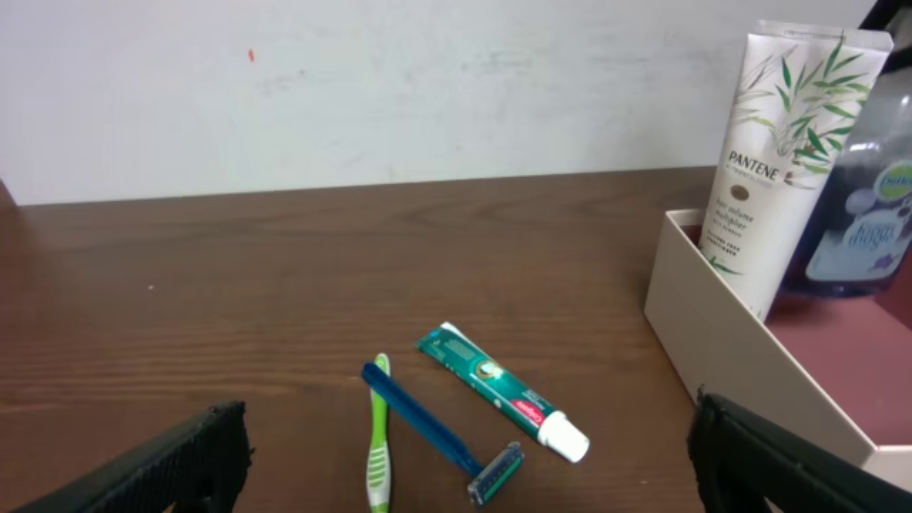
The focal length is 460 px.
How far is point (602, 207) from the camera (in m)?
0.534
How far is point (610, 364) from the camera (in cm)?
32.9
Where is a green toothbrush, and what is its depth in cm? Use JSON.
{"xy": [378, 458], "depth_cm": 25.4}
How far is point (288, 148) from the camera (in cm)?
58.2
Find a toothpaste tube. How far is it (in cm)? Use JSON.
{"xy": [448, 346], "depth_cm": 32.9}
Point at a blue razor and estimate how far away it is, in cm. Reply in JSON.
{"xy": [489, 476], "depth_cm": 24.7}
